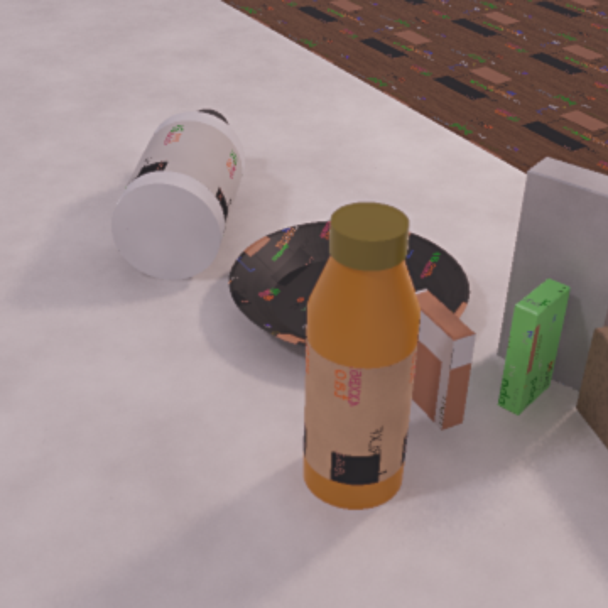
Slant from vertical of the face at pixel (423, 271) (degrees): 58
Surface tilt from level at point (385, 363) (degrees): 89
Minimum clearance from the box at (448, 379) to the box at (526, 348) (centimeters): 2
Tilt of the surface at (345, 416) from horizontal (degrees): 90
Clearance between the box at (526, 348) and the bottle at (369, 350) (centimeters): 7
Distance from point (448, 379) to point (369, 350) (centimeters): 9
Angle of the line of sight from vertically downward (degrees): 55
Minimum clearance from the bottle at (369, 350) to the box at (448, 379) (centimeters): 3
